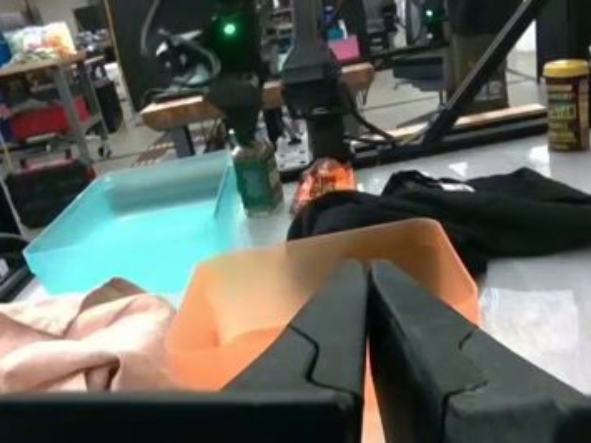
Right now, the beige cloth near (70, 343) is 32.4 centimetres from the gripper tips.
